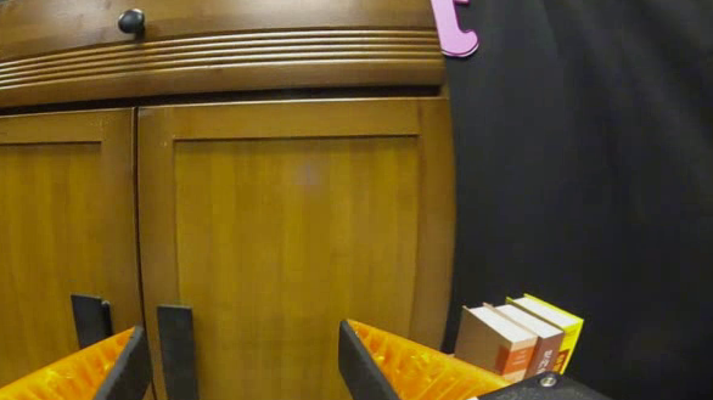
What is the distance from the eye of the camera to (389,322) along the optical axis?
345mm

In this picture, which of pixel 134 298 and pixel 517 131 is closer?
pixel 134 298

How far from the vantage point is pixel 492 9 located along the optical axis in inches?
35.94

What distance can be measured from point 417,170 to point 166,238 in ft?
0.733

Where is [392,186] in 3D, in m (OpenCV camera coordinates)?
(0.031, -0.012, 0.329)

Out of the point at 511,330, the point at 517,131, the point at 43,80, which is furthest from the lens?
the point at 517,131

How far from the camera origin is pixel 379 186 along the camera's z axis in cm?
32.7

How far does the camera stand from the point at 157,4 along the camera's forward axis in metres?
0.273

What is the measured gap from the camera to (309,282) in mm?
328

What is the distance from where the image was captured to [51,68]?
254 millimetres

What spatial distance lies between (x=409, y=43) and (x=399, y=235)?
0.189 meters

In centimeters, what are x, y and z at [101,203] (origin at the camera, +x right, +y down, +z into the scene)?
(-21.5, 1.0, 28.1)

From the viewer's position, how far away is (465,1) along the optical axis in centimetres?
89.5

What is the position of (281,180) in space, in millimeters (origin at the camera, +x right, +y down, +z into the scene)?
(-61, -18, 313)

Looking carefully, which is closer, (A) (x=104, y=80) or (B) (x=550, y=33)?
(A) (x=104, y=80)

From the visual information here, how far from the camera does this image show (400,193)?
331 millimetres

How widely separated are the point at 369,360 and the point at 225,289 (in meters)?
0.225

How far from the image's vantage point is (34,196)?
26.7 cm

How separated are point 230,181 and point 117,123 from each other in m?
0.114

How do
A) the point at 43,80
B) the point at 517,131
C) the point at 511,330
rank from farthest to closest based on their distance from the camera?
1. the point at 517,131
2. the point at 511,330
3. the point at 43,80

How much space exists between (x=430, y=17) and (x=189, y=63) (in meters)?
0.227

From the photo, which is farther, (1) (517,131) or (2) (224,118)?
(1) (517,131)

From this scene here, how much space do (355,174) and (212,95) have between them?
0.142m
